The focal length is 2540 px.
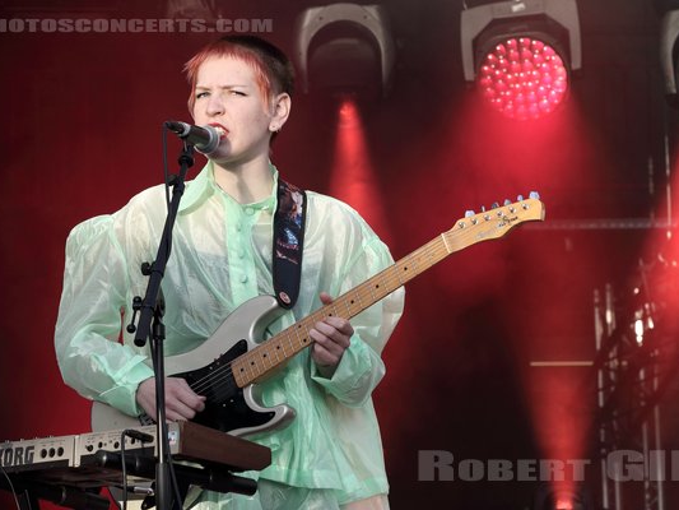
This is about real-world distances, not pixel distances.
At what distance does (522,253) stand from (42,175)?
2.28 metres

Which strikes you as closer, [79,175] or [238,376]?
[238,376]

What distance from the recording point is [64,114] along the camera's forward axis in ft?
38.0

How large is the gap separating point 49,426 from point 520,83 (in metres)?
2.62

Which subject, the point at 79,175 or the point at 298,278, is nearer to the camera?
the point at 298,278

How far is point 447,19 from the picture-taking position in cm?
1172

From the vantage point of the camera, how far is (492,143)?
38.2 feet

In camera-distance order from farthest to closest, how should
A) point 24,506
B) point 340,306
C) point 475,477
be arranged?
point 475,477
point 340,306
point 24,506

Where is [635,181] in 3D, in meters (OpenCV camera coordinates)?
(1.36, -0.34, 11.68)

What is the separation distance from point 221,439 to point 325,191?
5.96 m

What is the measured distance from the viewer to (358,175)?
11.8 metres

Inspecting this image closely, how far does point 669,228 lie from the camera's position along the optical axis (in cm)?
1157

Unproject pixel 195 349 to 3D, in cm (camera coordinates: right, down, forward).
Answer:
(-39, 26, 692)

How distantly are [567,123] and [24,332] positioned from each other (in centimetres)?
267

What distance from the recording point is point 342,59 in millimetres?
11508

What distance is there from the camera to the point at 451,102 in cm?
1174

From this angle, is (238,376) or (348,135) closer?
(238,376)

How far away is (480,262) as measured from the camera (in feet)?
39.4

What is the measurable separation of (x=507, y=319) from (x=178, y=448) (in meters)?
6.66

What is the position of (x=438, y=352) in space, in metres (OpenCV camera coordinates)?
(0.47, 0.46, 12.10)

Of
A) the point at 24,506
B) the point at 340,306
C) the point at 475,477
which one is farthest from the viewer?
the point at 475,477

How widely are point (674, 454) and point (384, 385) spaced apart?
1.63 m

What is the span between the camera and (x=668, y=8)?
11290mm
